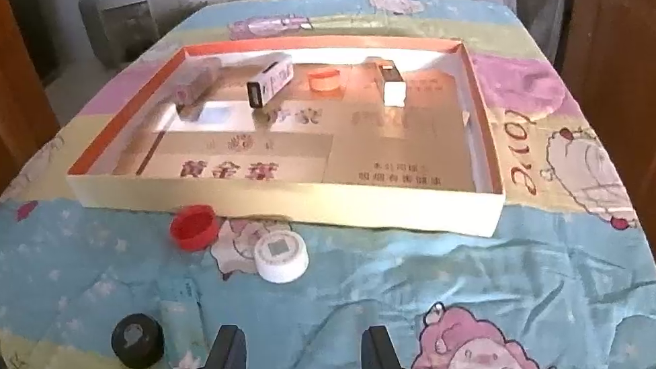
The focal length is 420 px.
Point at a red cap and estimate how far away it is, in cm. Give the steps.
Location: (193, 227)
Endpoints: (175, 242), (214, 213)
Size in the image = √((214 - 175)² + (242 - 213)²) = 49 px
Actual size ≈ 3.1 cm
Distance from the camera = focal length × actual size / size in the image = 420 × 3.1 / 49 = 26.6 cm
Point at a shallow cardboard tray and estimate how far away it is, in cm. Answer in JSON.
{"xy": [288, 200], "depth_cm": 24.3}
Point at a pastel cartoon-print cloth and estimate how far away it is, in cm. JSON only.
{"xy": [482, 308], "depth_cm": 20.1}
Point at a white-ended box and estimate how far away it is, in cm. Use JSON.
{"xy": [390, 83], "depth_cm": 32.4}
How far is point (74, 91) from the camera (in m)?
2.082
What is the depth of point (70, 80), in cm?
222.8
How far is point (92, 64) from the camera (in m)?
2.322
